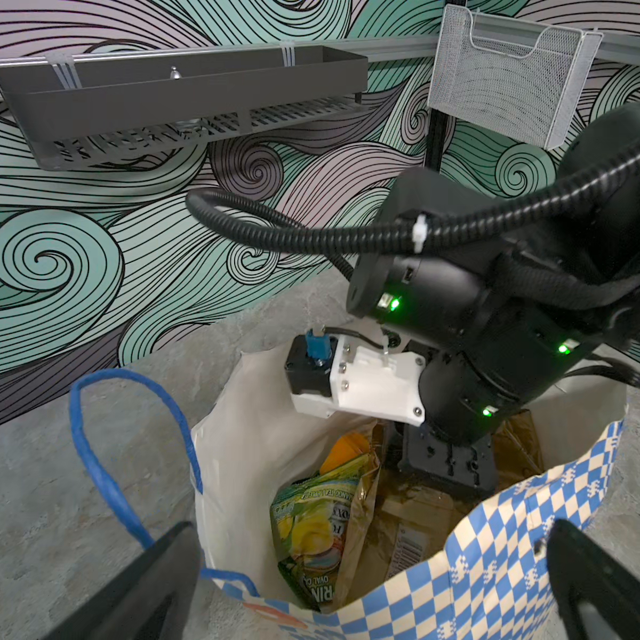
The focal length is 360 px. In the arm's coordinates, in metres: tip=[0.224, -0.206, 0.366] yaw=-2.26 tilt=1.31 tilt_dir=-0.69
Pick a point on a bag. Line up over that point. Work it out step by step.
Bag: pixel (473, 592)
Going straight down, the gripper lands at: (362, 624)
Gap right in the picture ≈ 0.059 m
Gap up in the picture ≈ 0.019 m
Picture right, in the arm's axes = (cos(yaw), sin(yaw)) = (cos(-2.26), sin(-2.26)) = (-0.636, -0.772)
Picture up, in the arm's axes = (-sin(yaw), cos(yaw)) = (0.772, -0.636)
Move = gap right · picture right + gap up · picture up = 0.059 · (-0.636, -0.772) + 0.019 · (0.772, -0.636) = (-0.023, -0.058) m
Target = tip + move = (0.224, -0.206) + (-0.023, -0.058) = (0.201, -0.264) m
Distance to move = √((-0.023)² + (-0.058)²) = 0.062 m
Already lined up (within 0.02 m)? 0.062 ≥ 0.02, so no
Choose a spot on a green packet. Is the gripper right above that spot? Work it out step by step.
Green packet: pixel (310, 510)
Going straight down, the gripper lands at: (362, 624)
Gap right in the picture ≈ -0.050 m
Gap up in the picture ≈ 0.122 m
Picture right, in the arm's axes = (cos(yaw), sin(yaw)) = (cos(-2.26), sin(-2.26)) = (-0.636, -0.772)
Picture up, in the arm's axes = (-sin(yaw), cos(yaw)) = (0.772, -0.636)
Move = gap right · picture right + gap up · picture up = -0.050 · (-0.636, -0.772) + 0.122 · (0.772, -0.636) = (0.126, -0.039) m
Target = tip + move = (0.224, -0.206) + (0.126, -0.039) = (0.350, -0.245) m
Distance to move = √(0.126² + (-0.039)²) = 0.132 m
Lined up (within 0.02 m)? 0.132 ≥ 0.02, so no
